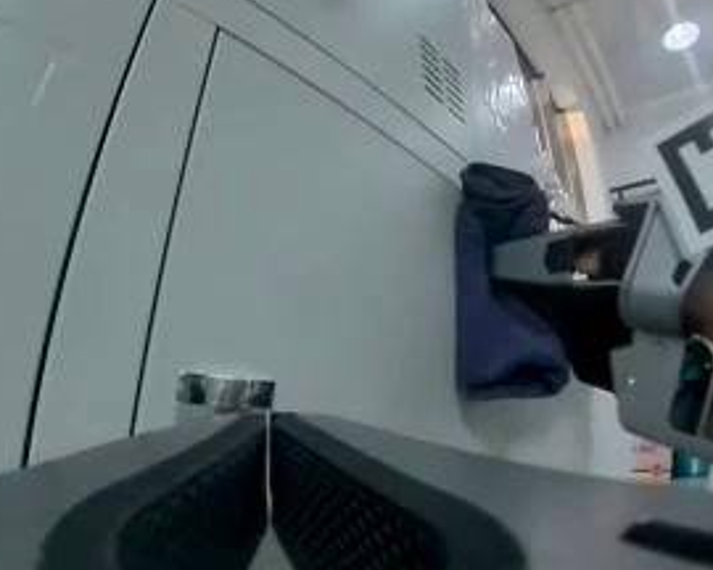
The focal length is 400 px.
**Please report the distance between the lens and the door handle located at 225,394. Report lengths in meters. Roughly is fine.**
0.14 meters.

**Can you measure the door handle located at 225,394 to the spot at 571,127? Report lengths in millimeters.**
5082 millimeters.

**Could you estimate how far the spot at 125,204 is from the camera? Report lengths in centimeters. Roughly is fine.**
12 centimeters.

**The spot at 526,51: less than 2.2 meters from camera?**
No.

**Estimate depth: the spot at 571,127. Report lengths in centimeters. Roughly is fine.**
420 centimeters.

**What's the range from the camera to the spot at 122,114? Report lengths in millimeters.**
114 millimeters.

